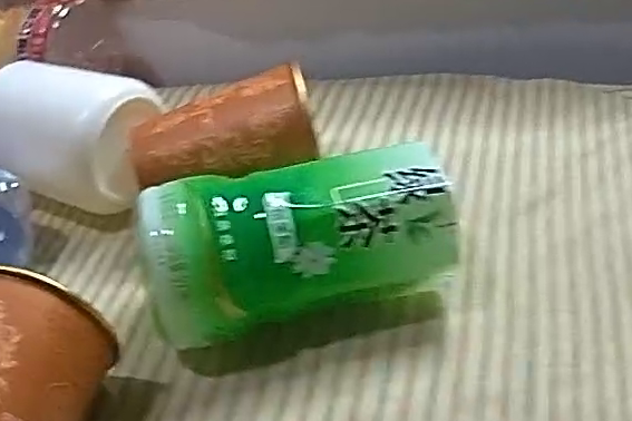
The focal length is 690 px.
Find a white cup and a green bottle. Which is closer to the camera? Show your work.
White cup: at (49, 124), depth ~ 31.3 cm
Green bottle: at (235, 255), depth ~ 24.0 cm
Depths: 24.0 < 31.3
Answer: green bottle
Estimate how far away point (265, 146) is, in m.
0.294
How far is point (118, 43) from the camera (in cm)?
43.5
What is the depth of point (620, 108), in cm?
36.9
